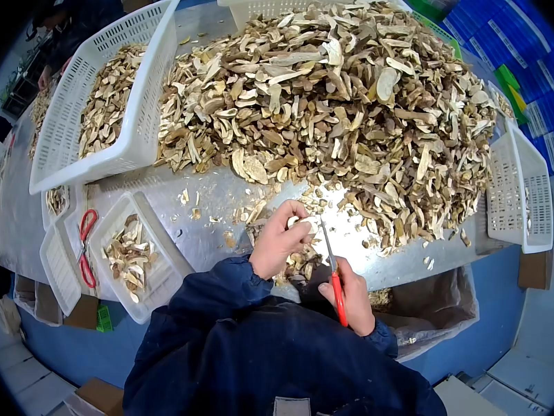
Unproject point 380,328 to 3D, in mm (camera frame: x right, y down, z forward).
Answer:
(182, 210, 300)

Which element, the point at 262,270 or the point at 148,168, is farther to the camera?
the point at 148,168

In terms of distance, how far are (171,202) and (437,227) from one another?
63.4 centimetres

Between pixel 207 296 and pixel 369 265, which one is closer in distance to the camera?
pixel 207 296

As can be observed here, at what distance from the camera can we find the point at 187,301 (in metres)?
0.313

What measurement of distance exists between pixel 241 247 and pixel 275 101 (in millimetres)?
285

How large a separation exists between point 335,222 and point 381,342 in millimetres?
260

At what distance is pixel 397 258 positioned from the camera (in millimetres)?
435

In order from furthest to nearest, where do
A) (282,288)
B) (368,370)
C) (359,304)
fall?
(282,288) → (359,304) → (368,370)

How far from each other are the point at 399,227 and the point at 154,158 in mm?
583

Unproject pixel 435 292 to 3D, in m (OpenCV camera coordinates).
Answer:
(0.663, 0.347, 0.660)

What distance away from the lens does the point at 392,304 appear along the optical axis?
37.83 inches

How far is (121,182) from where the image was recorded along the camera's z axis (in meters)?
0.444

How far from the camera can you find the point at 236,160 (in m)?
0.425

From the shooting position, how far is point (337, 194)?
445 mm

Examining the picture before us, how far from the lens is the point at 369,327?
0.973 feet

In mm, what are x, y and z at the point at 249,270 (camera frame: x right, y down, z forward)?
(-39, 87, 289)

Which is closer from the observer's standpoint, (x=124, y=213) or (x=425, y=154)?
(x=425, y=154)

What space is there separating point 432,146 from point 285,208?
12.20 inches

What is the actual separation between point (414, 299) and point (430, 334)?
363 mm

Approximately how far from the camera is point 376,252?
1.431 ft

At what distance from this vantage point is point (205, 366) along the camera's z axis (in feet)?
0.547

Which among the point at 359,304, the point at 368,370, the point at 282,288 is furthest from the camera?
the point at 282,288
